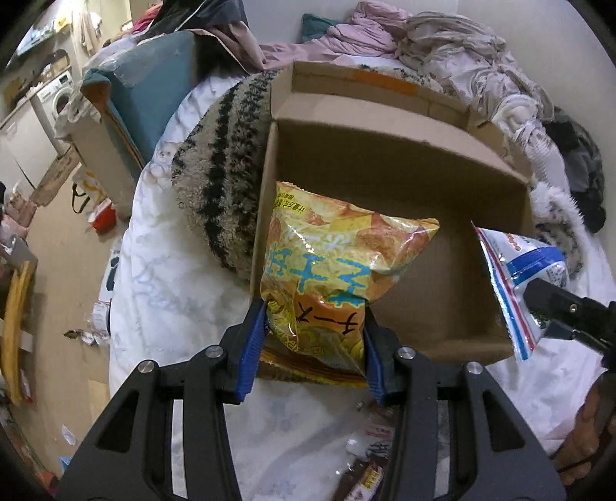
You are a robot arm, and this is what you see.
Operator: Please tell me the depth of the spot at (x=322, y=325) as seen from the camera. [mm]
Robot: 89 mm
Operator: camera to the spot at (x=243, y=429) distance pls
[mm]
Robot: 173 mm
Operator: Where along the depth axis is the spot at (x=377, y=85), counting from the camera? [mm]
Robot: 274 mm
Operator: Let me know whether the spot at (x=327, y=443) is farther from the camera than 270 mm.
Robot: no
Operator: which is deeper the spot at (x=421, y=75) or the spot at (x=338, y=175)
Robot: the spot at (x=421, y=75)
Operator: How far into the scene is the spot at (x=450, y=217), counting from the camera? [mm]
Robot: 270 mm
Operator: What distance is there between the spot at (x=421, y=75) and the spot at (x=243, y=429)? [mm]
Robot: 584 mm
